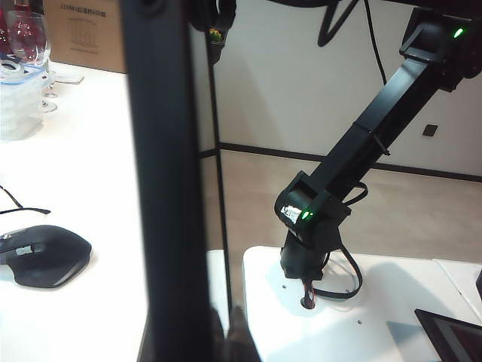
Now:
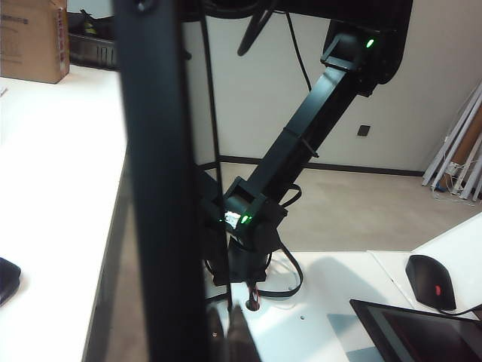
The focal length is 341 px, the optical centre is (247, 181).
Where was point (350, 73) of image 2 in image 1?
[432, 65]
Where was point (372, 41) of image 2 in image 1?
[461, 30]
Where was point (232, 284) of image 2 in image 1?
[287, 279]
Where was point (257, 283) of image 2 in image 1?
[314, 282]
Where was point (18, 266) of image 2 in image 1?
[89, 243]
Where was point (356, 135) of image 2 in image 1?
[421, 135]
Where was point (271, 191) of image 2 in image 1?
[335, 188]
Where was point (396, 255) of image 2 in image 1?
[466, 266]
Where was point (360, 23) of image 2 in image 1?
[449, 12]
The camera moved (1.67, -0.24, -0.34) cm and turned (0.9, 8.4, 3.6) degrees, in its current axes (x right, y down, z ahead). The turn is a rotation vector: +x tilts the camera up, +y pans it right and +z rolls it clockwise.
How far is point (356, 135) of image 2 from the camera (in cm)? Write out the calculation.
In image 1: (421, 135)
Lens distortion: small
Corrected for the turn = (421, 135) rotated by (-0.9, -8.4, -3.6) degrees = (359, 134)
Shift in x = 359 - 356 = 3 px, too small to triangulate
Estimated depth ≈ 255.8 cm
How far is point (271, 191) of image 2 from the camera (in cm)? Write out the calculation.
In image 1: (335, 188)
Lens distortion: small
Corrected for the turn = (335, 188) rotated by (-0.9, -8.4, -3.6) degrees = (284, 189)
Shift in x = 284 - 271 = 13 px
Pixels from centre = 284 - 247 = 37 px
Depth = (focal length × move right - pixels from centre × move ahead) / shift = (341 × 1.67 - 37 × (-0.34)) / 13 = (569.47 - (-12.58)) / 13 = 582.05 / 13 = 44.8 cm
